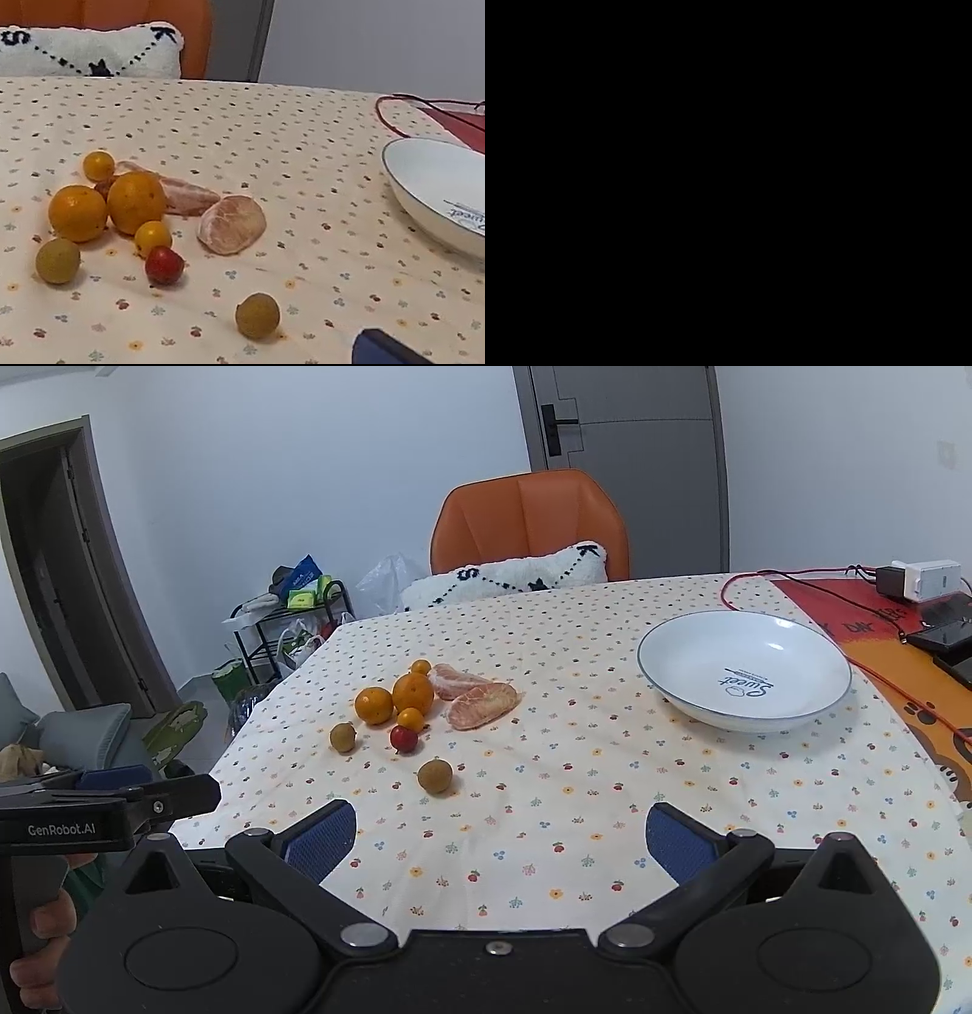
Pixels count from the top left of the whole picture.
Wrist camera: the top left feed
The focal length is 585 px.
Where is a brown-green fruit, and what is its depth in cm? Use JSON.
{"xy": [57, 260], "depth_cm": 34.0}
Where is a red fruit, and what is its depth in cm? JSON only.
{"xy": [165, 266], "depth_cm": 35.5}
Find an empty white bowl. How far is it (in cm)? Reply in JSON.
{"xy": [480, 209], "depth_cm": 51.7}
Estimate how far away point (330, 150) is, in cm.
59.7
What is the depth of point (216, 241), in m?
0.396
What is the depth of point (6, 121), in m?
0.542
